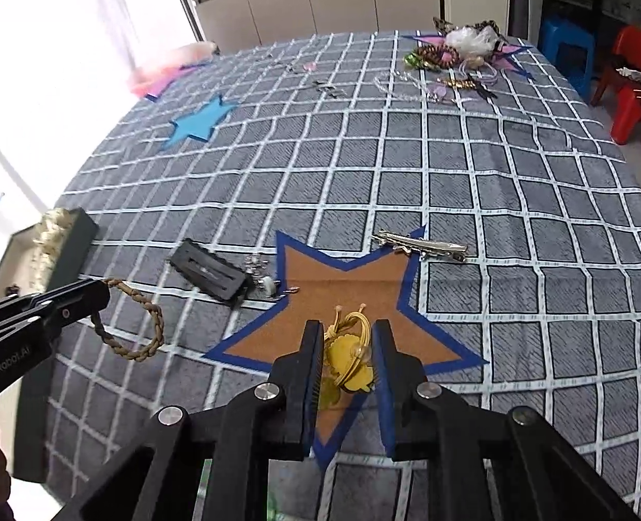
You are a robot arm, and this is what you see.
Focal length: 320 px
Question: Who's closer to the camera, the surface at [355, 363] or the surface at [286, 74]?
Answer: The surface at [355, 363].

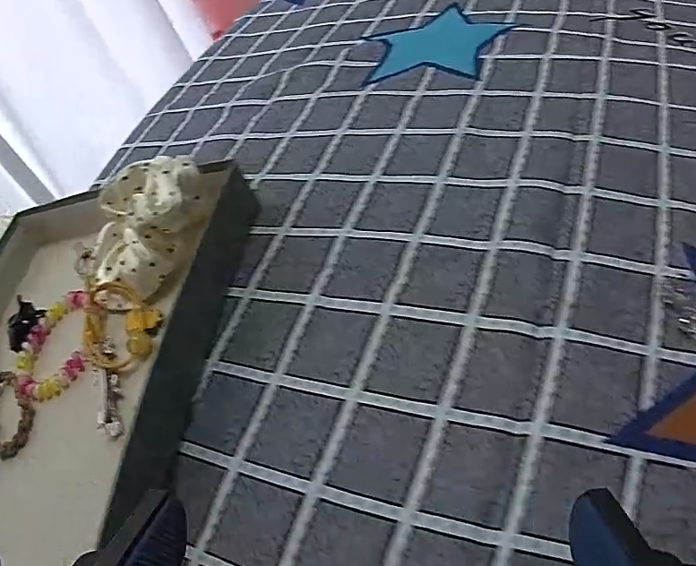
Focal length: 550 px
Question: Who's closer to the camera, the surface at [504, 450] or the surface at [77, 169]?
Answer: The surface at [504, 450].

